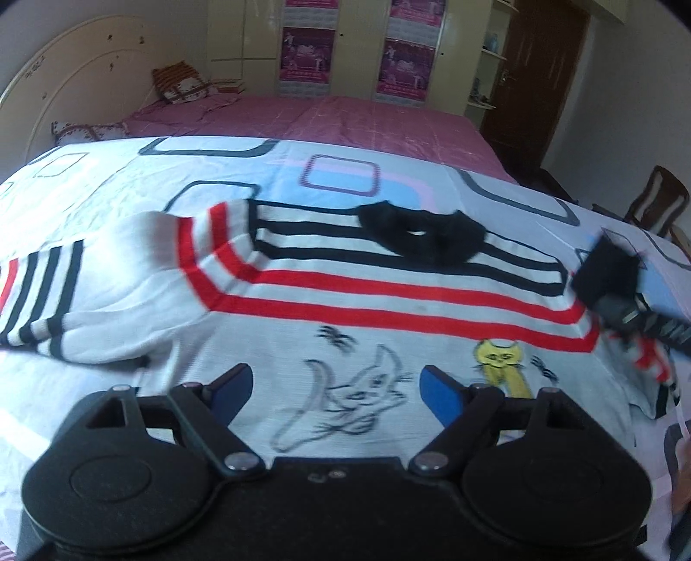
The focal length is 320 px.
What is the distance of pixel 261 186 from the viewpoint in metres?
0.396

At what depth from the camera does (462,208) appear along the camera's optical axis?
42.0cm

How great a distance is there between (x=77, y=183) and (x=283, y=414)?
507 mm

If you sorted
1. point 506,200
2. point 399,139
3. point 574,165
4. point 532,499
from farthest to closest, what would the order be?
point 574,165 > point 399,139 > point 506,200 > point 532,499

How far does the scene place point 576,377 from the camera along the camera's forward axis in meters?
0.238

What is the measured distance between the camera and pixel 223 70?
201.7 centimetres

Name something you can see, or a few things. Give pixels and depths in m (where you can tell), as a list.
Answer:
- wardrobe (346,43): 1.881 m
- small white sweater (302,319): 0.255 m
- yellow cat (497,363): 0.247 m
- black collar (423,237): 0.341 m
- cream headboard (65,82)
- line-drawn white cat (363,389): 0.220 m

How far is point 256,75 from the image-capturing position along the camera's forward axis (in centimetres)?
206.9

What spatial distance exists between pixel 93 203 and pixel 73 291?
183 mm

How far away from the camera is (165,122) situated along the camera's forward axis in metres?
1.233

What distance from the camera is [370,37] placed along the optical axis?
1.831 meters

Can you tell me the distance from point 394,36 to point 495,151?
164.3cm

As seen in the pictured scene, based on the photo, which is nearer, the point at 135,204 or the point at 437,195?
the point at 135,204

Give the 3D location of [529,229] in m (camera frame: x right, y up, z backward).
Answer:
(0.287, 0.096, -0.417)

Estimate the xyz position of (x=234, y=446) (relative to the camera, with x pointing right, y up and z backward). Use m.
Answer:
(-0.023, -0.034, -0.063)

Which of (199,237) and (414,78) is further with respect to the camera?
(414,78)

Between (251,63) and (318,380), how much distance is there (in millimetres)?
2672

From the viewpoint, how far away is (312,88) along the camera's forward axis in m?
2.160
